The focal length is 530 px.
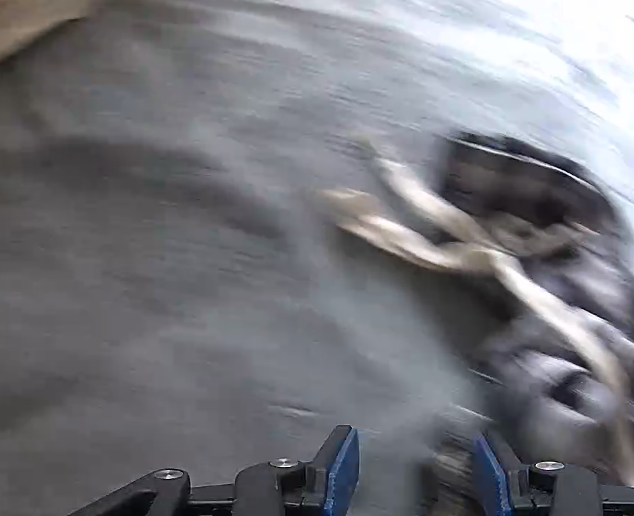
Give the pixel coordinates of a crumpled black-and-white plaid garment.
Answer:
(558, 290)

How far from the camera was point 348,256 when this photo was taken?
29.6 centimetres

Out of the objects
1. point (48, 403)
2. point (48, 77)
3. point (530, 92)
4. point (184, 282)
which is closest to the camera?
point (48, 403)

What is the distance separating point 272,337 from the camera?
0.261 m

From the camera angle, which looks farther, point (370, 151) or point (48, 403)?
point (370, 151)

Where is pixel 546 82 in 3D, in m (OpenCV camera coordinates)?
(0.206, -0.171, 0.455)

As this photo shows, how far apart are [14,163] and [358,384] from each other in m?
0.236

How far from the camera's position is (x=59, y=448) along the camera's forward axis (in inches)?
8.19

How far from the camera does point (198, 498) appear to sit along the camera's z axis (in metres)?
0.094

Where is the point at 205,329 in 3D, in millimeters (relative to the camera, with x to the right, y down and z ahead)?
(-54, 33, 254)

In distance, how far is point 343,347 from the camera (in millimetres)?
266

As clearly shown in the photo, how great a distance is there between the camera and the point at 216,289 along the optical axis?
10.56 inches

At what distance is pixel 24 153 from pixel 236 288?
0.160m

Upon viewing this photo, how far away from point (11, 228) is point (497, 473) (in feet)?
0.873

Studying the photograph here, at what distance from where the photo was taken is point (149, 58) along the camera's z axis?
35.2cm

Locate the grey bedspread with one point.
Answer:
[96,276]

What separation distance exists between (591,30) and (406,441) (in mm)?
572

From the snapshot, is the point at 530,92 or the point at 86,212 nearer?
the point at 86,212

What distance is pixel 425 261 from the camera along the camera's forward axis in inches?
11.55
